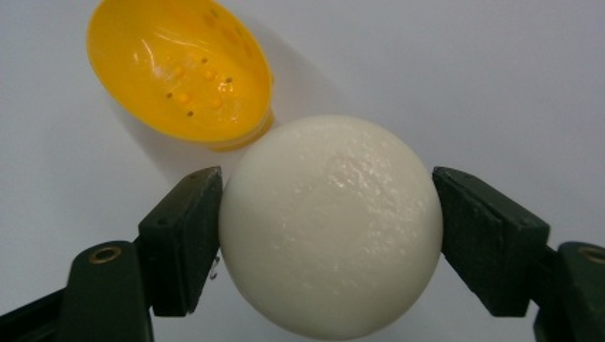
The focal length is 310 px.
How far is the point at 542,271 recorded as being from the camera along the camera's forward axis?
0.205ft

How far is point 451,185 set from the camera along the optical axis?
0.081 metres

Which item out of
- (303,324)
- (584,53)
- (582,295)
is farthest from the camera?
(584,53)

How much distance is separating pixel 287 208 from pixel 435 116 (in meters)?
0.152

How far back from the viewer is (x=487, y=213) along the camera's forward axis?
69 millimetres

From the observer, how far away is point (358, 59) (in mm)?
213

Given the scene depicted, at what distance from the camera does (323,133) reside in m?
0.080

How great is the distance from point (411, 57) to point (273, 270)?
18.6cm

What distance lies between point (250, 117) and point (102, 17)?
0.108m

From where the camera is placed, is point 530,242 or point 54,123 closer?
point 530,242

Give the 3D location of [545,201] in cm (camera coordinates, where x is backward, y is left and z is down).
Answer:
(-17.0, -13.4, 1.7)

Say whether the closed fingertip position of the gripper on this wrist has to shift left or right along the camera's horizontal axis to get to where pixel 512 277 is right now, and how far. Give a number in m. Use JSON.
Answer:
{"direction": "right", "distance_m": 0.036}

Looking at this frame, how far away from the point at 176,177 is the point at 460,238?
0.171m

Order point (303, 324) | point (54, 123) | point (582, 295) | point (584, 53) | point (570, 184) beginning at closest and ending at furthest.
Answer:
point (582, 295) → point (303, 324) → point (570, 184) → point (584, 53) → point (54, 123)

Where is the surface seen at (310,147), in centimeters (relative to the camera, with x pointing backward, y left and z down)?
(-7.9, -0.2, -0.6)

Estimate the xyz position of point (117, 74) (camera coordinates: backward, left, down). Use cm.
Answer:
(-17.8, 10.6, -5.5)

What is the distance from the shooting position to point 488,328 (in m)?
0.153

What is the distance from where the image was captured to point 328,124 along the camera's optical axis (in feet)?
0.269

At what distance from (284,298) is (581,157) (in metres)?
0.196

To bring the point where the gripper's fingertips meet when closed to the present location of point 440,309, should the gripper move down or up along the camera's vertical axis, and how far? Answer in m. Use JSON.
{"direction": "down", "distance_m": 0.065}

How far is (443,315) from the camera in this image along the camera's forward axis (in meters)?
0.157

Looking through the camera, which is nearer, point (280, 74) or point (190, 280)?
point (190, 280)

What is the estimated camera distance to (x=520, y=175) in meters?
0.176

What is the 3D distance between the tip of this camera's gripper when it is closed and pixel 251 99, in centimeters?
9.0

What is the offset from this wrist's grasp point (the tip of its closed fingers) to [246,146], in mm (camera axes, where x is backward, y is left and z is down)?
(-89, 45, -22)

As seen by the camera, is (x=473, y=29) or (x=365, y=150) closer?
(x=365, y=150)

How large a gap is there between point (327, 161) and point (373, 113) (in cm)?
13.2
